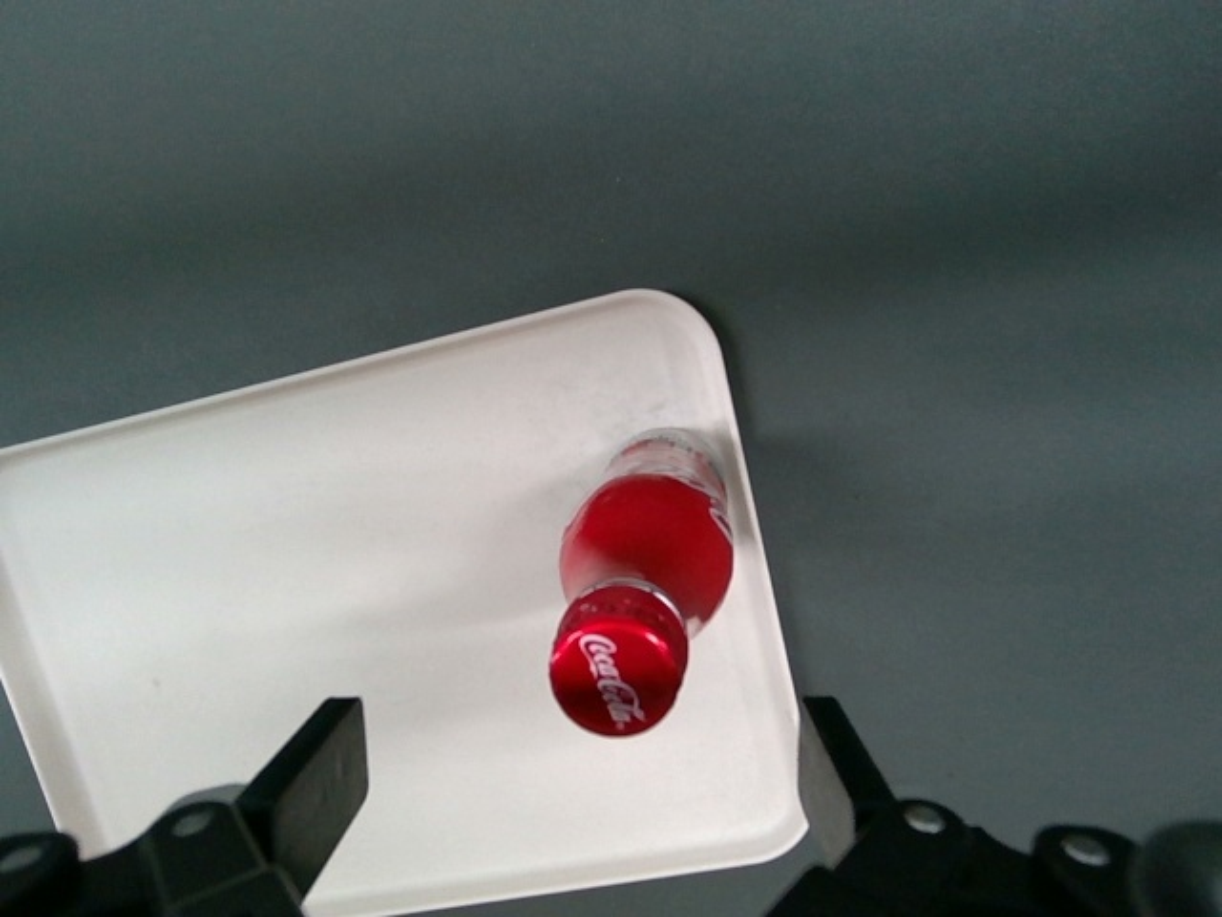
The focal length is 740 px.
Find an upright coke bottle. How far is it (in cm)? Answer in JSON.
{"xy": [644, 554], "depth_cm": 20.5}
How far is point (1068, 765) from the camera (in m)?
0.33
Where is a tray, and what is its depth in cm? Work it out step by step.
Pixel: (287, 572)
Edge pixels: (17, 723), (764, 561)
Size in pixels = sqrt((764 - 17)^2 + (723 - 561)^2) = 764 px
Real size ≈ 37.2 cm
Distance from the camera = focal length * real size / size in pixels = 740 * 37.2 / 764 = 36.0 cm
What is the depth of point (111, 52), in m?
0.31
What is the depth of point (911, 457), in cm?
31.0
